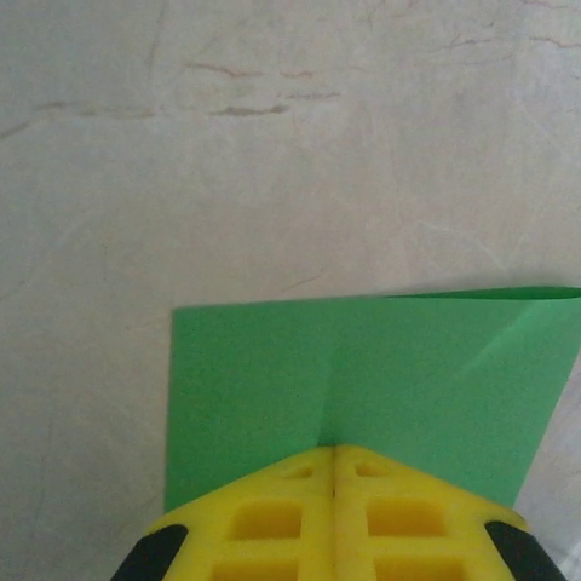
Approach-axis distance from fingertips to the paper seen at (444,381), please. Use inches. Around 0.6 in to go.
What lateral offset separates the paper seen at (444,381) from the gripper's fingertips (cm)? Estimate: 2.4 cm right.
